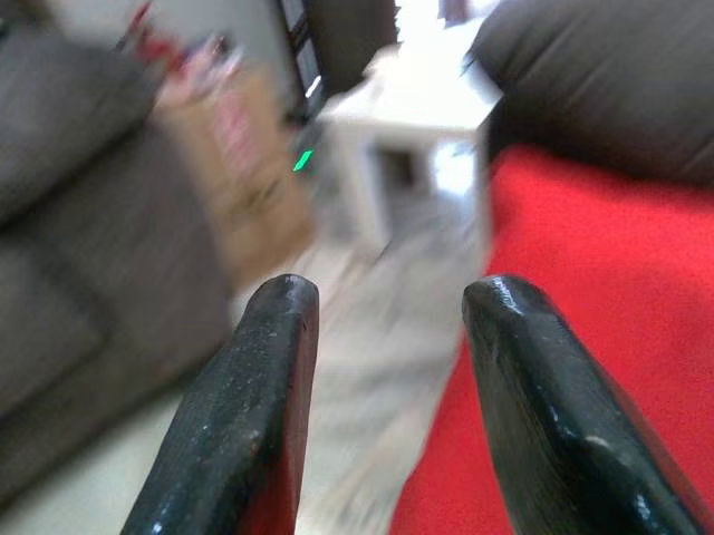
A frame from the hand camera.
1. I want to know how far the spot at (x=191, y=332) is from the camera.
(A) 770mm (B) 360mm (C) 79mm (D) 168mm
(A) 770mm
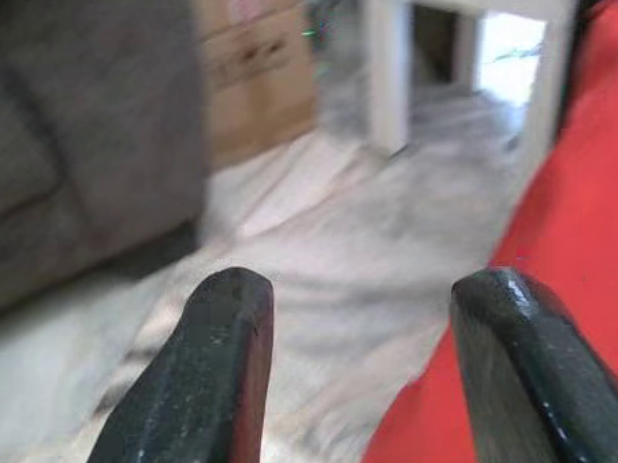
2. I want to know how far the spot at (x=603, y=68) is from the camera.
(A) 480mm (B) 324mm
(B) 324mm
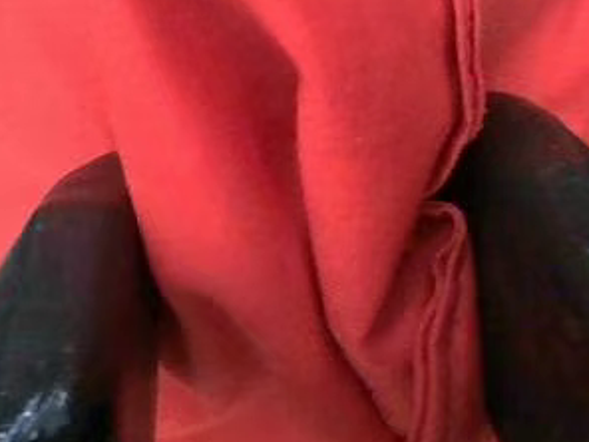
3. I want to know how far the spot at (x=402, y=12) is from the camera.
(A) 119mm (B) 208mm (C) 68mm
(C) 68mm
